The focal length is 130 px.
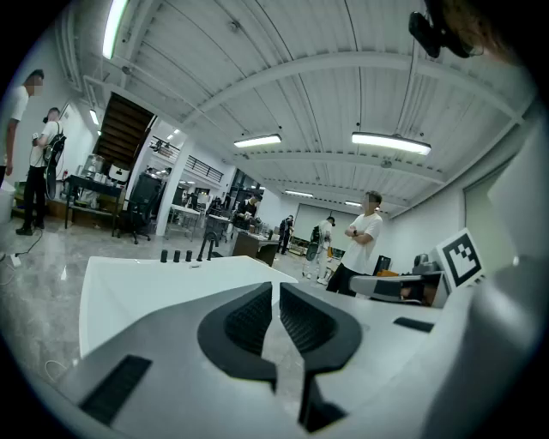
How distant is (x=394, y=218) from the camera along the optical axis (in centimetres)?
439.1

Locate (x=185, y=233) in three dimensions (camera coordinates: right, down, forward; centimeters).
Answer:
(-265.4, 43.5, 350.7)

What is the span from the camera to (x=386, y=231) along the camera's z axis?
4514 mm

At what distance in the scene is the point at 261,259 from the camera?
9.241ft

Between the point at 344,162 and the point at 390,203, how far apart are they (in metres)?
2.660

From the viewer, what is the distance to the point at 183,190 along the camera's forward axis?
3.363 meters

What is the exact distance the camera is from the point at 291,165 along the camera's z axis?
150.06 inches

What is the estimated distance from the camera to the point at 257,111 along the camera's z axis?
1995mm

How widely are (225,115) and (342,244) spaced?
237.79 inches

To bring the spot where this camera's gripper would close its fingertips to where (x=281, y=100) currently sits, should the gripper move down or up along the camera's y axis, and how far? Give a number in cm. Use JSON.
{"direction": "up", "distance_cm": 193.0}

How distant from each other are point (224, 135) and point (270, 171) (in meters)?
2.185

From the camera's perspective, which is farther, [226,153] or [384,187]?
[226,153]

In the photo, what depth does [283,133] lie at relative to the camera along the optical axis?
8.008ft

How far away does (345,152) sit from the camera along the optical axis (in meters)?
2.367

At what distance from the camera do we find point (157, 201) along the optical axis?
110.36 inches

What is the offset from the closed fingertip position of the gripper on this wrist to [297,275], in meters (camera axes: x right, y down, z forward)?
(0.644, 1.464, 3.186)

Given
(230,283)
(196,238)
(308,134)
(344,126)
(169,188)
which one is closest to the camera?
(230,283)

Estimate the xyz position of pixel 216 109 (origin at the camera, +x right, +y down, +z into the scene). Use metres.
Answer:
(-1.152, -2.258, 2.054)

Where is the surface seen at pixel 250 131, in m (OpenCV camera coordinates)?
(-0.514, -2.051, 2.664)

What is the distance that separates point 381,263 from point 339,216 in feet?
8.584

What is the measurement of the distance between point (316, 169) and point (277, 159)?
3.865ft

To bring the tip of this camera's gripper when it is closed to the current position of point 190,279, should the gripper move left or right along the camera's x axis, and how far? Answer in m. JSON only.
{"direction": "left", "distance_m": 0.567}

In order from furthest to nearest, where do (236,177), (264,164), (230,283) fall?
(236,177), (264,164), (230,283)

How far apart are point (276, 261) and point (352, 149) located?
358.7cm

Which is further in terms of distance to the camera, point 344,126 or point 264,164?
point 264,164

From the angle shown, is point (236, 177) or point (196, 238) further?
point (236, 177)

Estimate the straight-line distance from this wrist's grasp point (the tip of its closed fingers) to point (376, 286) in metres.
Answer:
0.144
